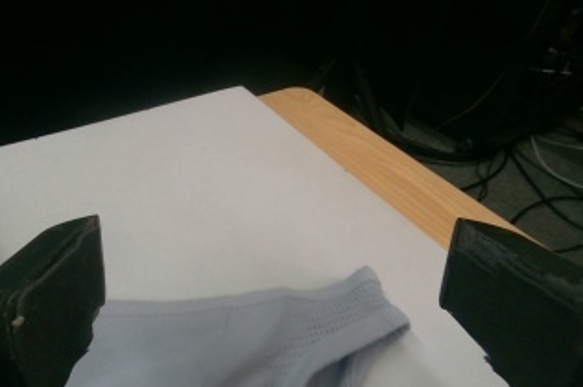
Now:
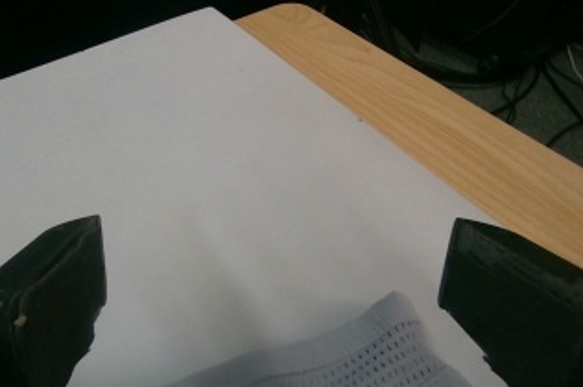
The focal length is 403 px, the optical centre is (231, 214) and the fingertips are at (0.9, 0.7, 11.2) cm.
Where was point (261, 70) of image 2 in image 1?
[277, 133]
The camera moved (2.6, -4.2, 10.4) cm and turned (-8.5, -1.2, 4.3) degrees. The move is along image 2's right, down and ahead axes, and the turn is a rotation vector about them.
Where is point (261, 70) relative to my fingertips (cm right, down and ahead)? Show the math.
In image 1: (277, 133)
Lens distortion: small
With the camera's turn undone = (277, 133) rotated by (8.5, 1.2, -4.3) degrees = (279, 64)
Disparity in x = 279 − 261 = 18 px
Pixels from centre = 279 − 231 = 48 px
Depth = (focal length × move right − pixels from centre × move ahead) / disparity = (403 × 2.6 − 48 × 10.4) / 18 = (1047.8 − 499.2) / 18 = 548.6 / 18 = 30.5 cm
Right of the camera = (x − centre x) × depth / focal length = (261 − 231) × 30.5 / 403 = 2.3 cm
Down from the camera = (y − centre y) × depth / focal length = (70 − 214) × 30.5 / 403 = -10.9 cm
Offset = (right, down, depth) − fingertips = (2.3, -10.9, 30.5) − (0.9, 0.7, 11.2) = (1.4, -11.6, 19.3) cm
Is that point where the fingertips would close? no
